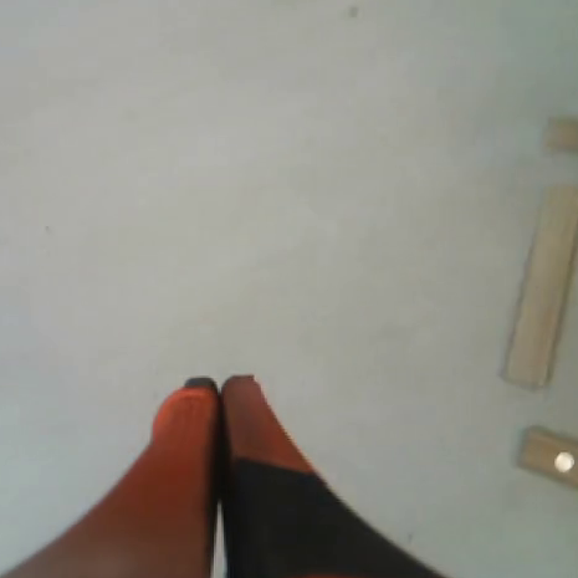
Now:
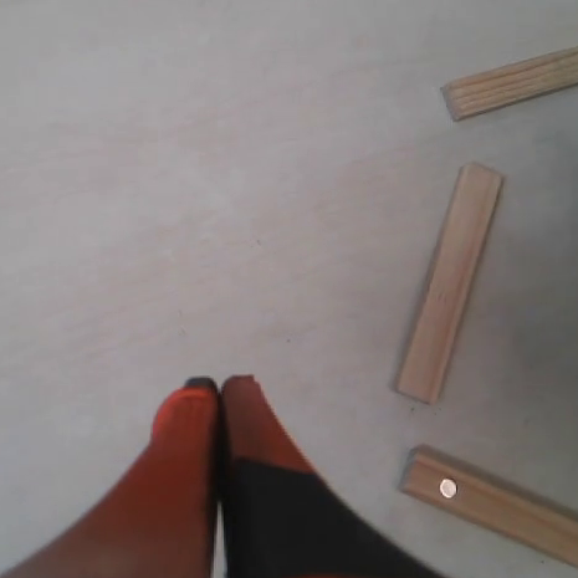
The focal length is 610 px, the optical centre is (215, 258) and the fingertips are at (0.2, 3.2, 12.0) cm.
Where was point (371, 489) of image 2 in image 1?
[490, 463]
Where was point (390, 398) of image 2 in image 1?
[501, 384]
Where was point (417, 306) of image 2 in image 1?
[518, 304]
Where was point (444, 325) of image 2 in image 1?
[545, 319]
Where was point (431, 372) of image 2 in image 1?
[537, 361]
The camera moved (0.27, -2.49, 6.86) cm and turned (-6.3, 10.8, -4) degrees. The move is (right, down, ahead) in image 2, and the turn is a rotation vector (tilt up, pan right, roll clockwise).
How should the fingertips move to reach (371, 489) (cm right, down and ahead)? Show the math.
Match in image 1: (490, 463)
Lens distortion: small
Corrected for the turn = (490, 463) rotated by (6.3, -10.8, 4) degrees = (344, 394)
Disparity in y = 394 - 489 = -95 px
Pixels from centre = 394 - 258 = 136 px
Depth = (focal length * move down - pixels from centre * move ahead) / disparity = (610 * (-2.49) - 136 * 6.86) / (-95) = (-1518.9 - 932.96) / (-95) = -2451.86 / (-95) = 25.8 cm
Right of the camera = (x - centre x) * depth / focal length = (371 - 215) * 25.8 / 610 = 6.6 cm
Down from the camera = (y - centre y) * depth / focal length = (489 - 258) * 25.8 / 610 = 9.8 cm
Offset = (right, down, depth) - fingertips = (6.6, 9.8, 25.8) - (0.2, 3.2, 12.0) = (6.4, 6.6, 13.8) cm
Is that point where the fingertips would close? no
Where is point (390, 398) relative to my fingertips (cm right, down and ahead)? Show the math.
Match in image 1: (501, 384)
Lens distortion: small
Corrected for the turn = (501, 384) rotated by (6.3, -10.8, 4) degrees = (361, 324)
Disparity in y = 324 - 398 = -74 px
Pixels from centre = 324 - 258 = 66 px
Depth = (focal length * move down - pixels from centre * move ahead) / disparity = (610 * (-2.49) - 66 * 6.86) / (-74) = (-1518.9 - 452.76) / (-74) = -1971.66 / (-74) = 26.6 cm
Right of the camera = (x - centre x) * depth / focal length = (390 - 215) * 26.6 / 610 = 7.6 cm
Down from the camera = (y - centre y) * depth / focal length = (398 - 258) * 26.6 / 610 = 6.1 cm
Offset = (right, down, depth) - fingertips = (7.6, 6.1, 26.6) - (0.2, 3.2, 12.0) = (7.4, 2.9, 14.6) cm
Is that point where the fingertips would close? no
